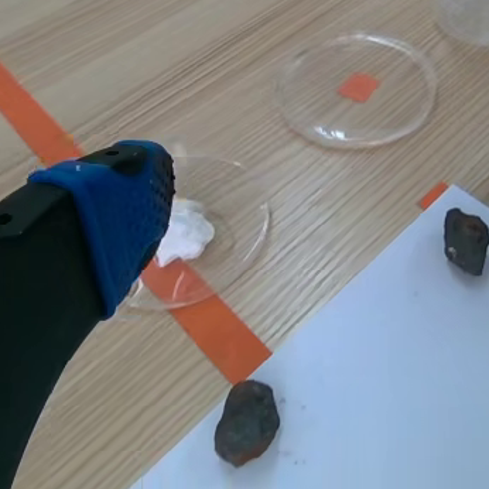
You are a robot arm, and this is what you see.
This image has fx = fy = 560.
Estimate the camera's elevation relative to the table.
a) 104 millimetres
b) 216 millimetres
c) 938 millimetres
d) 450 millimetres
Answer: b)
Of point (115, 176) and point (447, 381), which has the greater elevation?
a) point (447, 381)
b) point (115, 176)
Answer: b)
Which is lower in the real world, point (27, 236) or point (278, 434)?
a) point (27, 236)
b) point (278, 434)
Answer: b)
